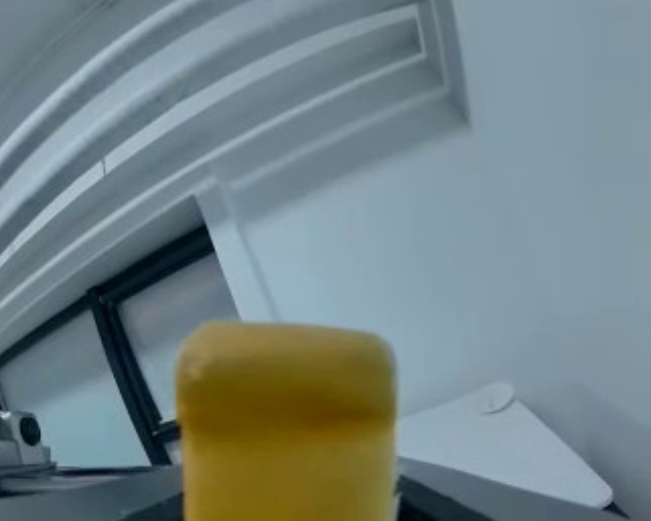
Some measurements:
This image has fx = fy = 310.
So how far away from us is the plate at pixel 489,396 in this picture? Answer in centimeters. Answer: Depth: 78.7cm.
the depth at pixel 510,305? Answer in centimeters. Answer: Close to 94.7cm.
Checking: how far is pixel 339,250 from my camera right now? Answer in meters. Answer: Pixel 339,250 sits about 1.052m away.
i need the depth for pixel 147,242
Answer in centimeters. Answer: 128.6cm, roughly.
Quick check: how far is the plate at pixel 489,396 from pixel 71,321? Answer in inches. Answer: Roughly 85.3in.
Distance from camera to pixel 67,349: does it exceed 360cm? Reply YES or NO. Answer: NO
